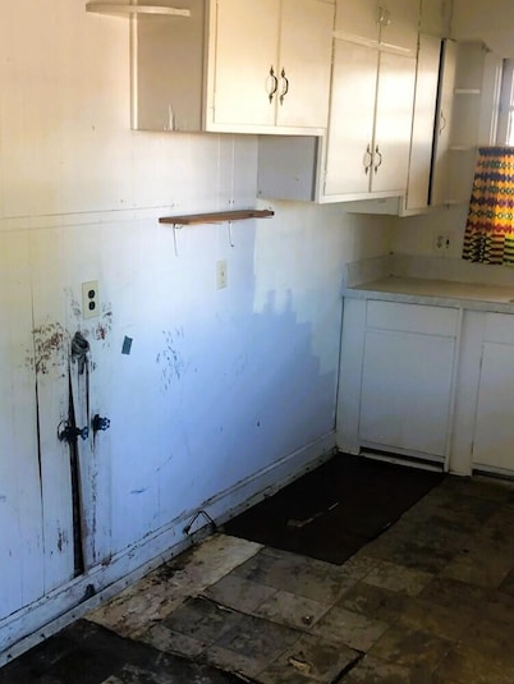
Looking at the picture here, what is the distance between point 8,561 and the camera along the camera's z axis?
2.82 metres

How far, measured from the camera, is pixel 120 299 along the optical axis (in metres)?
3.18

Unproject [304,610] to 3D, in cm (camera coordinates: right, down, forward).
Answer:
(18, 98, 323)

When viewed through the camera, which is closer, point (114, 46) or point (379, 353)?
point (114, 46)

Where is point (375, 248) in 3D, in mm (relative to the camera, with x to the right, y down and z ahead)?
(666, -524, 5153)

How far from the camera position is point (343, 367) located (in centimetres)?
491

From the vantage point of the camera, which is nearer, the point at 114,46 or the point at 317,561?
the point at 114,46

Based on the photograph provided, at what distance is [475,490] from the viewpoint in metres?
4.50

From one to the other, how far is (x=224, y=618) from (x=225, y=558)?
1.61 ft

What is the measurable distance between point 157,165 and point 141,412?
35.9 inches

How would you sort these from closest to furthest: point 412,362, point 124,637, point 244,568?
point 124,637
point 244,568
point 412,362

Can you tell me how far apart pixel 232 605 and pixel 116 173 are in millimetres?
1602

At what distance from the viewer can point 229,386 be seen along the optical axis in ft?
12.9

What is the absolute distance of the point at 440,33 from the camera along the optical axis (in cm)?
476

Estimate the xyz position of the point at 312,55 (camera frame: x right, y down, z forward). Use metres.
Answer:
(0.21, -1.12, 3.61)

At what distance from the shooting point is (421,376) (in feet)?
15.4

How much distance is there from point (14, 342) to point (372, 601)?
5.36 ft

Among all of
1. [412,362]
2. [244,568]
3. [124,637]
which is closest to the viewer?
[124,637]

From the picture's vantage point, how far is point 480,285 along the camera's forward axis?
503 centimetres

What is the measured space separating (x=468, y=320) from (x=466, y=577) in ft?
4.87

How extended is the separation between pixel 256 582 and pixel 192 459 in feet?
1.96

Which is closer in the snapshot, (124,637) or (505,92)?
(124,637)

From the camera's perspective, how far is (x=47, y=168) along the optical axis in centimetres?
280
